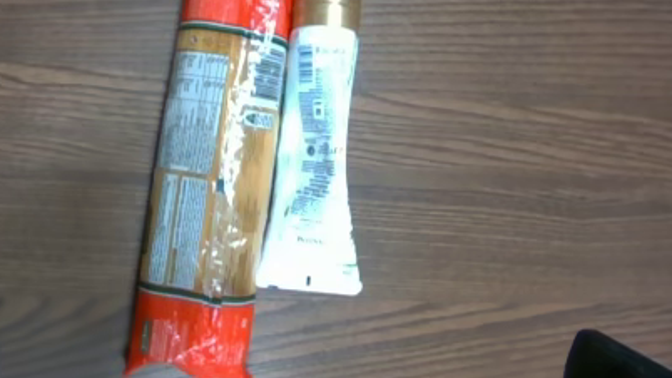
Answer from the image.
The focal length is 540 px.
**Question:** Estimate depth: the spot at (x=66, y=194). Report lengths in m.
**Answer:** Somewhere near 0.362 m.

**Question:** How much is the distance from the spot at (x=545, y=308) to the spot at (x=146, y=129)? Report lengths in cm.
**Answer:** My estimate is 35.5 cm.

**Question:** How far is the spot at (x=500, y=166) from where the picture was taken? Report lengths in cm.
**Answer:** Estimated at 46.0 cm.

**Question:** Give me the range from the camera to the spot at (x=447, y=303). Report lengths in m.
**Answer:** The spot at (x=447, y=303) sits about 0.452 m away.

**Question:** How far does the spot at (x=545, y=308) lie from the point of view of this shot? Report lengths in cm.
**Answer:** It's 47.9 cm away.

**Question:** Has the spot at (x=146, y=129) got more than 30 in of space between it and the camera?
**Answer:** No

